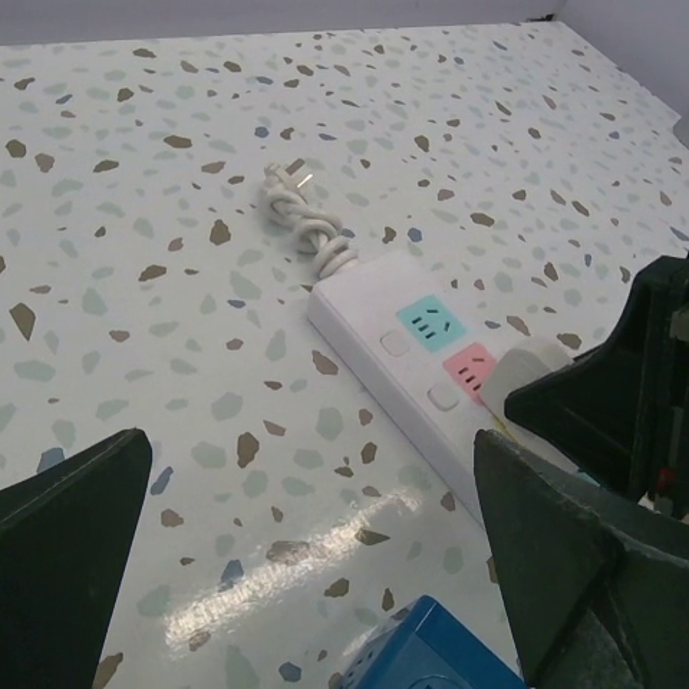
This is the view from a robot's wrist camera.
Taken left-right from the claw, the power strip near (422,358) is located 5.6 centimeters to the right.
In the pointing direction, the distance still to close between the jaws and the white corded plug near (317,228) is 24.0 centimeters.
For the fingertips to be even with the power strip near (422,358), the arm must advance 13.1 centimeters.
